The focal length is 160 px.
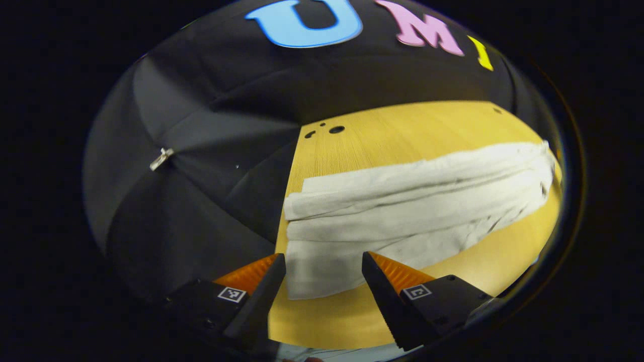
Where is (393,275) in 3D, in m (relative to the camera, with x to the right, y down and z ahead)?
(0.051, 0.075, 0.089)

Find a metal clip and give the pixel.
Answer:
(161, 159)

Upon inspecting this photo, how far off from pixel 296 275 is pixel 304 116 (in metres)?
0.603

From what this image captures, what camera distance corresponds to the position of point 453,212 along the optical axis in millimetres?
179

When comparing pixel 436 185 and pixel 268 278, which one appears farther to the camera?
pixel 436 185

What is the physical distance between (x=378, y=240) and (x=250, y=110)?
619mm

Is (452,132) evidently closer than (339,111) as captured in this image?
Yes

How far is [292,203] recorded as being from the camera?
29.2 centimetres

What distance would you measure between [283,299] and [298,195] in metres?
0.215

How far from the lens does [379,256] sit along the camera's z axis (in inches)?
4.97

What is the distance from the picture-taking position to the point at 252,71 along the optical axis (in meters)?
0.382

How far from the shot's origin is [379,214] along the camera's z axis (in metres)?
0.229

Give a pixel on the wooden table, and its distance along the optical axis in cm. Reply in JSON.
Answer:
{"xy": [402, 130], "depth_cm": 40.8}

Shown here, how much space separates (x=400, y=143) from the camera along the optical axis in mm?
364

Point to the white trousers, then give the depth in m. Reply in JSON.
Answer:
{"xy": [402, 206], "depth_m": 0.225}

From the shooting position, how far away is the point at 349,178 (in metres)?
0.315

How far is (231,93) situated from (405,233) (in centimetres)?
66.7

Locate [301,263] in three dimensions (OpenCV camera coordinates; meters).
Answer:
(-0.031, 0.131, 0.205)

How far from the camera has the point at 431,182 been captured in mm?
226

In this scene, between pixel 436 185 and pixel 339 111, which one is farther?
pixel 339 111
